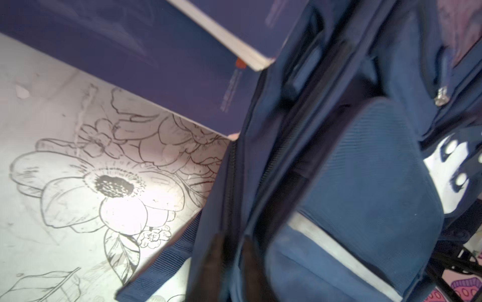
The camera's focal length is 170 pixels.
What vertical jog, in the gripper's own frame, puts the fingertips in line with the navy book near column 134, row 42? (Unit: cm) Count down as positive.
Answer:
-9.3
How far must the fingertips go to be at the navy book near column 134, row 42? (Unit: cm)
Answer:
10.4
